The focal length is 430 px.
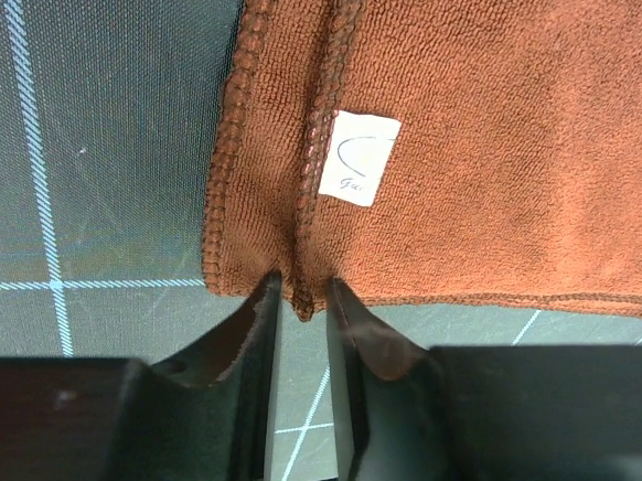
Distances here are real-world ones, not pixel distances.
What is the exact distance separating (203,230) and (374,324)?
6.0 cm

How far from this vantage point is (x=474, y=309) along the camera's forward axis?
20.0 centimetres

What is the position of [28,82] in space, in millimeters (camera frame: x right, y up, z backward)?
(-65, 35, -94)

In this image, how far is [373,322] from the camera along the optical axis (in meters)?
0.101

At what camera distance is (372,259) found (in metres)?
0.153

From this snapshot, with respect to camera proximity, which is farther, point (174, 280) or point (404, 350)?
point (174, 280)

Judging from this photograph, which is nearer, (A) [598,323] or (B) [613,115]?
(B) [613,115]

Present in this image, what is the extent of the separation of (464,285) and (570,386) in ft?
0.480

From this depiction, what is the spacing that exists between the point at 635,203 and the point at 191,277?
167mm

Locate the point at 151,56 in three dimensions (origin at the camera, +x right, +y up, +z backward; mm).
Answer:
(-39, 42, -98)

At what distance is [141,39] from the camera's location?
95 mm

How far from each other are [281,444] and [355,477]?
17.5cm

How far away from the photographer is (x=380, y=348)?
0.085 meters

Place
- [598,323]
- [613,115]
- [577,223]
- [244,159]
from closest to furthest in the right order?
1. [244,159]
2. [613,115]
3. [577,223]
4. [598,323]

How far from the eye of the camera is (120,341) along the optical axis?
152 mm

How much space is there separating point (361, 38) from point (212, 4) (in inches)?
1.36

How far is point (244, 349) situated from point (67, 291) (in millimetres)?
80

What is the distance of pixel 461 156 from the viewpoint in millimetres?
131

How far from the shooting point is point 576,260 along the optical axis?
179mm

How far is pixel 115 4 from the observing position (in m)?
0.089

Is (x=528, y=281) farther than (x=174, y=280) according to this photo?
Yes

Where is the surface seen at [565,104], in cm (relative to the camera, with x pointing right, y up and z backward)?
(7.2, 4.0, -12.8)

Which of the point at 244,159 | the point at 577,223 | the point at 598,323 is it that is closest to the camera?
the point at 244,159
